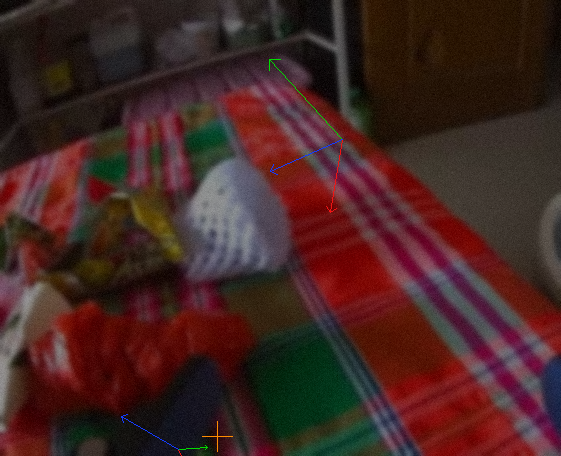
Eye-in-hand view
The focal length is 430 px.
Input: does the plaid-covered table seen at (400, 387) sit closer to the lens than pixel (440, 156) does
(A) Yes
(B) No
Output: (A)
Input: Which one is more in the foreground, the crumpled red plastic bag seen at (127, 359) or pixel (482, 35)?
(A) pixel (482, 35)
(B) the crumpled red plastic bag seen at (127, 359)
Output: (B)
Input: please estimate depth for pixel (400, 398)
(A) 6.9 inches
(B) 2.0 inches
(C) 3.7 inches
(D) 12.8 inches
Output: (A)
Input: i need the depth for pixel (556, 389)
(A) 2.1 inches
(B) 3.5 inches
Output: (B)
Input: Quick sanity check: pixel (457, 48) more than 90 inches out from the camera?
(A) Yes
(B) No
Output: (B)
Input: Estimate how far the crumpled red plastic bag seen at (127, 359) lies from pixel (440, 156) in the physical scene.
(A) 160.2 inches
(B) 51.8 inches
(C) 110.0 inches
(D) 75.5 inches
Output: (B)
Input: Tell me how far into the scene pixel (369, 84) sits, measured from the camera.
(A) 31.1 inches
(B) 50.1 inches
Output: (B)
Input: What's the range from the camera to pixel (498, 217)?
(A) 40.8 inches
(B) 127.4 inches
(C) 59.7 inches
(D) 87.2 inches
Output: (A)
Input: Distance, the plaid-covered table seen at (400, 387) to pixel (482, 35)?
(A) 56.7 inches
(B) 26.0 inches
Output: (A)
